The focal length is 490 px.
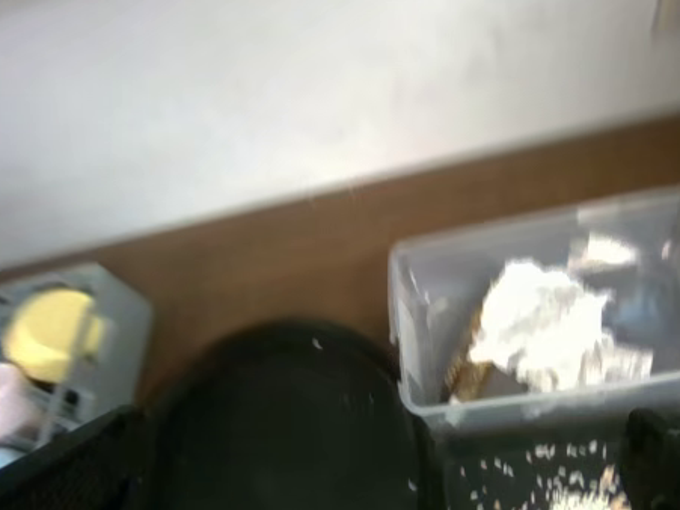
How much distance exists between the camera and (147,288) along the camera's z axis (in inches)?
29.58

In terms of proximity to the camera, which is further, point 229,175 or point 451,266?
point 229,175

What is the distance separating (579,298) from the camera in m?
0.483

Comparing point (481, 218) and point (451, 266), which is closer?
point (451, 266)

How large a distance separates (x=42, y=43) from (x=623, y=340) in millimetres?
720

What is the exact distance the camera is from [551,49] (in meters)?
0.582

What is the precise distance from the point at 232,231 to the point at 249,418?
1.002 ft

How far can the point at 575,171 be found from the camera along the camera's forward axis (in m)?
0.638

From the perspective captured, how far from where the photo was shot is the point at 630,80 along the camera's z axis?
2.018 feet

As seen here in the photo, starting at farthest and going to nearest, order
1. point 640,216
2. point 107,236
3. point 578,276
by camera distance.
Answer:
point 107,236 > point 578,276 > point 640,216

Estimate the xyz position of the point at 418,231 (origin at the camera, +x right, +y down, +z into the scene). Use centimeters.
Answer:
(10.8, -3.2, 65.8)

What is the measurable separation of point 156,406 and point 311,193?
1.192 feet

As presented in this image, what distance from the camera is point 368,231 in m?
0.686

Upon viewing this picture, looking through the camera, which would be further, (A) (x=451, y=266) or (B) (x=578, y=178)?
(B) (x=578, y=178)

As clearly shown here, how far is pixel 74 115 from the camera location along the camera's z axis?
65.7cm

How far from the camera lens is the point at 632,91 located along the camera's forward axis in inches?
24.71

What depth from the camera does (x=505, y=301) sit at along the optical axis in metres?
0.518

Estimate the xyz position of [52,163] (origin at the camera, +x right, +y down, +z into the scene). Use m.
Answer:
(-0.402, -0.128, 0.719)

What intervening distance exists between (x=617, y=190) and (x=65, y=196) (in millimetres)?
786

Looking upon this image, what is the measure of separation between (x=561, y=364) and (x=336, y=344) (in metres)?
0.251

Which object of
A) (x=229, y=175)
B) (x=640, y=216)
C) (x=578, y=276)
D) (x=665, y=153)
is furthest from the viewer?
(x=229, y=175)

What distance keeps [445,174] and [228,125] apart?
0.310 metres

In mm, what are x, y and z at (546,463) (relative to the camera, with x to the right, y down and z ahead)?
(194, 196, 443)
